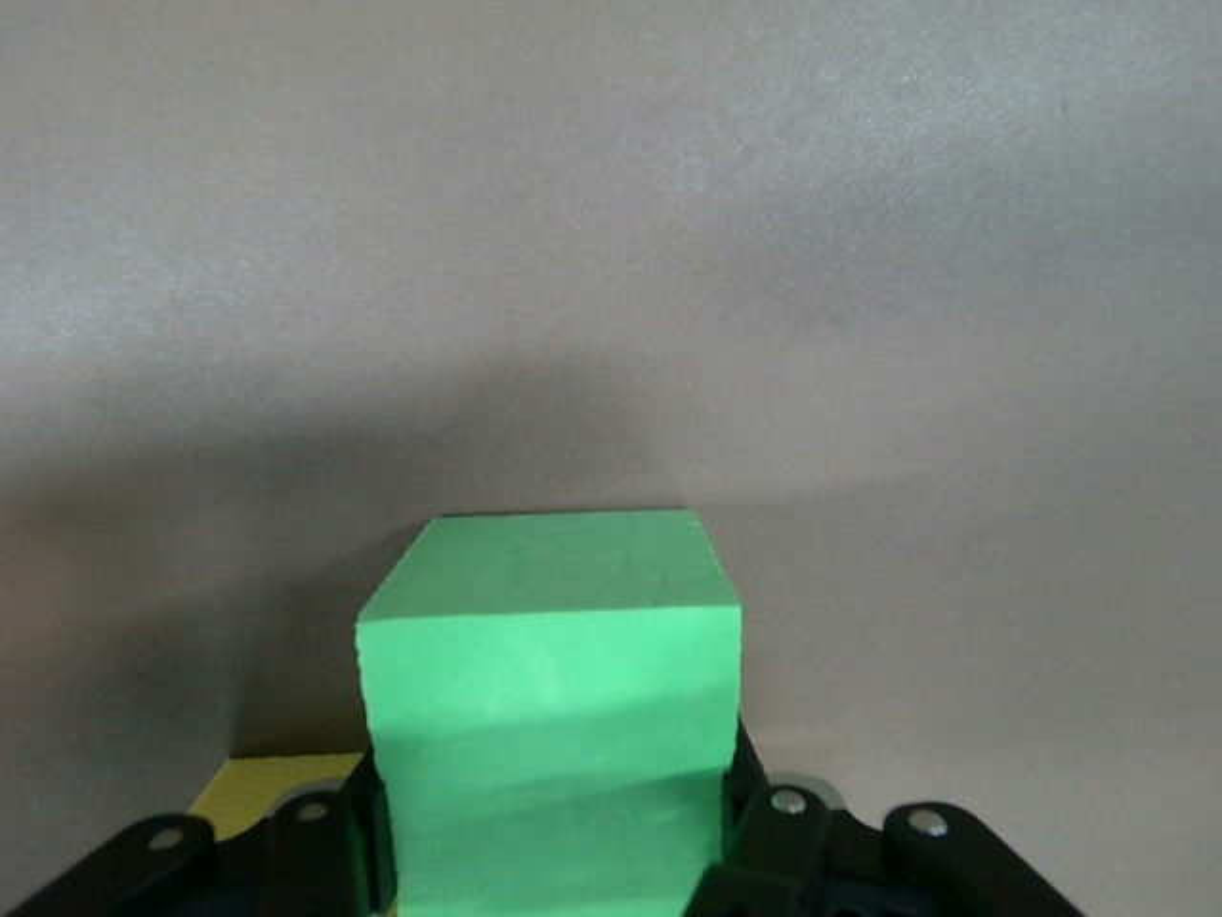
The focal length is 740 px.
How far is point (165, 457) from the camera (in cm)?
16.7
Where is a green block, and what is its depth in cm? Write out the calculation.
Location: (548, 658)
Endpoints: (367, 713), (736, 713)
Size in the image = 736 - 367 = 369 px
Physical size ≈ 5.9 cm
Distance from the camera = focal length · physical size / size in the image = 740 · 5.9 / 369 = 11.8 cm
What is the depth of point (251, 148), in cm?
15.2
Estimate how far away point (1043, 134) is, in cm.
15.5
